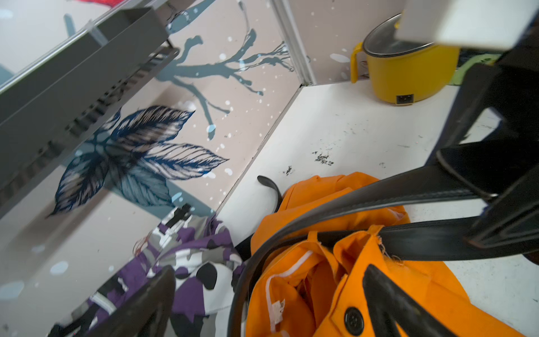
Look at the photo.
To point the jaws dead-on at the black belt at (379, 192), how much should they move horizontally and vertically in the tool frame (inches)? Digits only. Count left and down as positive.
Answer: (-2.7, -0.8)
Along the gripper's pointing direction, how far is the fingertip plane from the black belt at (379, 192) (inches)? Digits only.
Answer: 1.4
